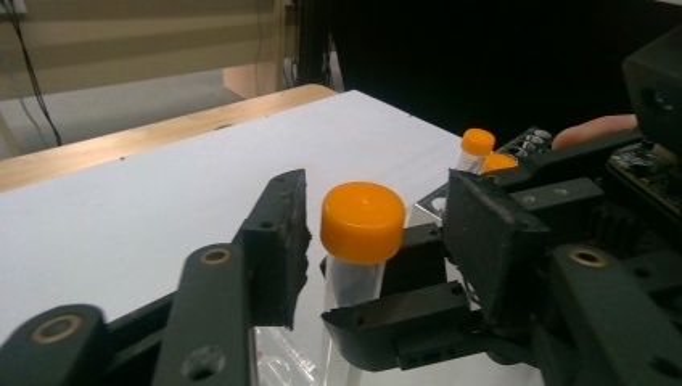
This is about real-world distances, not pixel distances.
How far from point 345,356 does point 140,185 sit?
1.096 ft

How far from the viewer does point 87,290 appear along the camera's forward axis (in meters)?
0.255

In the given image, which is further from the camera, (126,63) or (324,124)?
(126,63)

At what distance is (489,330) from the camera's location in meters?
0.094

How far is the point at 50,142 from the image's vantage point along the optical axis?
53.07 inches

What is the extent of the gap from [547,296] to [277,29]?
1.884m

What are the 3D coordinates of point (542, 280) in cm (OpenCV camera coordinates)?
(3.9, 1.7, 6.8)

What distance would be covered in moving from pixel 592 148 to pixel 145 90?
249.6cm

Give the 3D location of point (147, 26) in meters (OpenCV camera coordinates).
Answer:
(-0.754, -0.650, 1.350)

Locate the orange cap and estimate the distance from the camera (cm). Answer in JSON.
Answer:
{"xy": [362, 221], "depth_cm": 8.5}

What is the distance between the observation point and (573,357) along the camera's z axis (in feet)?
0.198

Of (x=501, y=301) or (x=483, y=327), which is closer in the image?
(x=501, y=301)

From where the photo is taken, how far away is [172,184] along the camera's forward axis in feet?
1.202

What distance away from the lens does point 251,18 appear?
1.606m

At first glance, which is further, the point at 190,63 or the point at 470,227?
the point at 190,63

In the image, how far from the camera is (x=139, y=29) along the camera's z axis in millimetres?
1338

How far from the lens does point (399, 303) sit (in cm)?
9.7

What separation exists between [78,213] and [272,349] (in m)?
0.228
